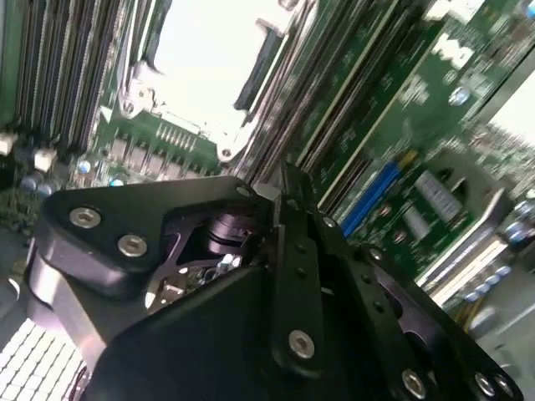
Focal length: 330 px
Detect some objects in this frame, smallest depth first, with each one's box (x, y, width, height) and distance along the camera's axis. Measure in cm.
- green circuit board: [349, 159, 125, 120]; 15.8 cm
- silver metal bracket: [118, 61, 48, 58]; 16.3 cm
- green circuit board: [313, 0, 222, 221]; 17.0 cm
- blue plastic slot: [341, 162, 59, 76]; 18.4 cm
- silver capacitor: [20, 171, 23, 21]; 18.9 cm
- silver capacitor: [36, 180, 24, 18]; 19.1 cm
- silver capacitor: [109, 173, 20, 14]; 19.3 cm

